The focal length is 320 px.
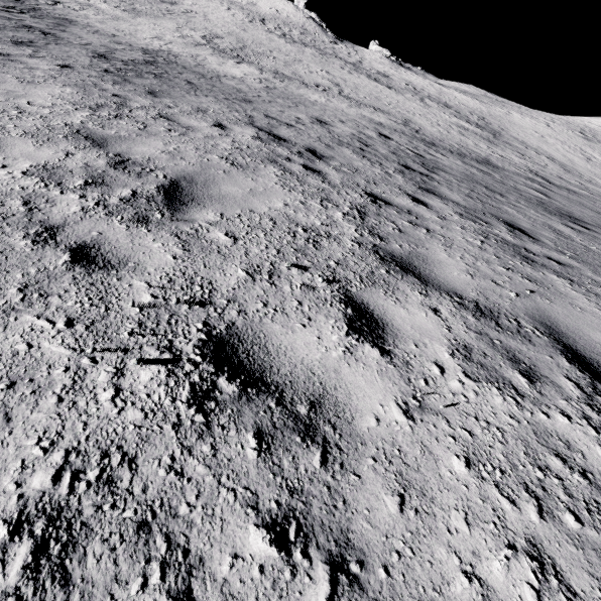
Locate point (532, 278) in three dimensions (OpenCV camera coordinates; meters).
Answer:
(2.81, -0.26, 3.87)

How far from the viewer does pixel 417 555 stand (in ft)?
4.23

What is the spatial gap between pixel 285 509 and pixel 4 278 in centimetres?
206

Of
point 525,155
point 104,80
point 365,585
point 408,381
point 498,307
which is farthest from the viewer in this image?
point 525,155

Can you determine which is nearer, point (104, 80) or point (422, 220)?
point (422, 220)

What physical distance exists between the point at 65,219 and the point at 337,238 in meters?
2.41

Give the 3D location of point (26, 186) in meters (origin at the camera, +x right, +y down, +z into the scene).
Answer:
(-2.37, -0.99, 2.82)

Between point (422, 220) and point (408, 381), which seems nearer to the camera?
point (408, 381)

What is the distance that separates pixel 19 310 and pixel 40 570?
1314mm

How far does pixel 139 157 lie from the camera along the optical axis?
155 inches

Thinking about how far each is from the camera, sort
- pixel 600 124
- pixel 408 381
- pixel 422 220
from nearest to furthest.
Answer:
pixel 408 381 < pixel 422 220 < pixel 600 124

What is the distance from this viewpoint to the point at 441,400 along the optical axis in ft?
6.43

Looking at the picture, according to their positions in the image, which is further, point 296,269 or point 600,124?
point 600,124

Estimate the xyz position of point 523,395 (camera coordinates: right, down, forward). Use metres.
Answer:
(1.50, 0.64, 2.15)

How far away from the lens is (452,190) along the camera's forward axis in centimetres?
746

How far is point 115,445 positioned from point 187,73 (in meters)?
14.9

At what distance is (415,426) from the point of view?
1774mm

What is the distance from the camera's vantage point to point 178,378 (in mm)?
1677

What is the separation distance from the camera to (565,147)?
3113cm

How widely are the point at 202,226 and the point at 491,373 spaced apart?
265cm

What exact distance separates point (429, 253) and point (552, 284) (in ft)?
5.27

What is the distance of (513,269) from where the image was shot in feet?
13.0

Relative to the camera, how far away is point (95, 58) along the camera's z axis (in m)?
9.17
